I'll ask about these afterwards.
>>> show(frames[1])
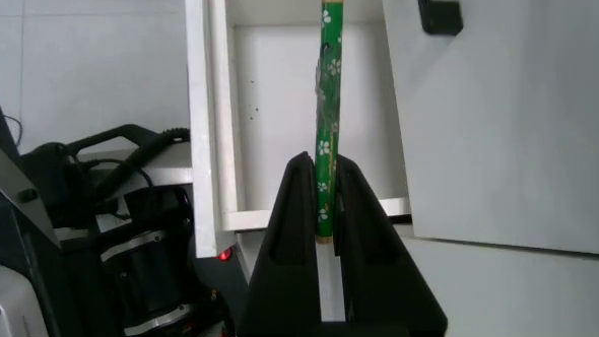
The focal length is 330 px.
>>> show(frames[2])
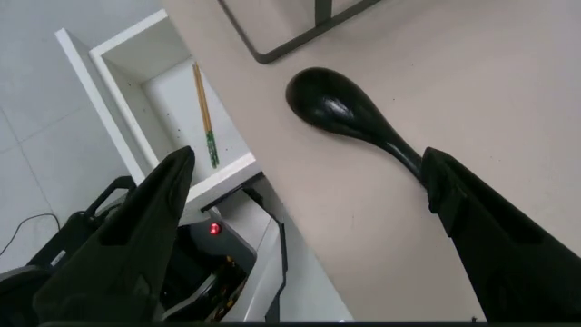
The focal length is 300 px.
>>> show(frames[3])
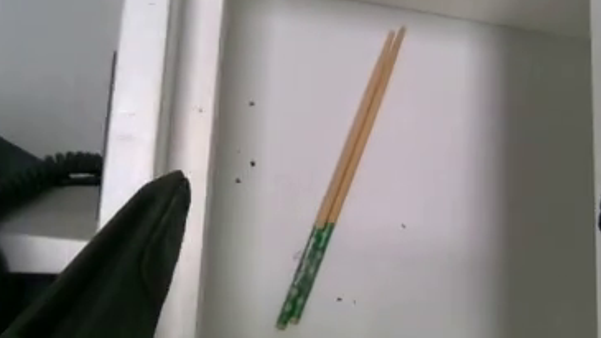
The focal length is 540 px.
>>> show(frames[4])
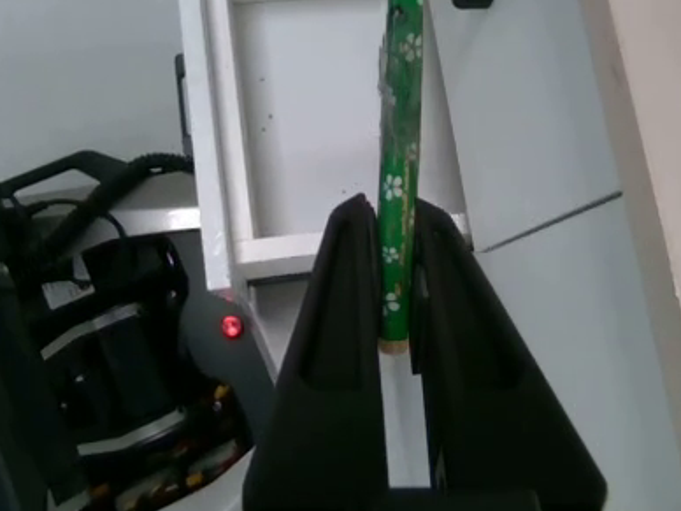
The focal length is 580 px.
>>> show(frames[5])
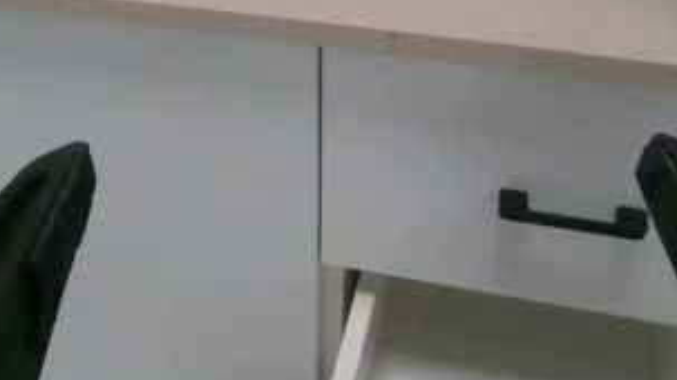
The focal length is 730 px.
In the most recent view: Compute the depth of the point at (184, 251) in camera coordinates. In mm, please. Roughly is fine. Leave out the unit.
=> 653
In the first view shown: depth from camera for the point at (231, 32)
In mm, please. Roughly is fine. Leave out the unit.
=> 454
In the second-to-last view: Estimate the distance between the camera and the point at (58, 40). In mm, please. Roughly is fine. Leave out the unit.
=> 959
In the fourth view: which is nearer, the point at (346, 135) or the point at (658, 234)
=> point at (658, 234)
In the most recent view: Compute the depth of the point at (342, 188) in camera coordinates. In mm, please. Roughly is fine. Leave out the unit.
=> 571
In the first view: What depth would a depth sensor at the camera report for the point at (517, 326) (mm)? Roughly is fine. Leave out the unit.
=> 183
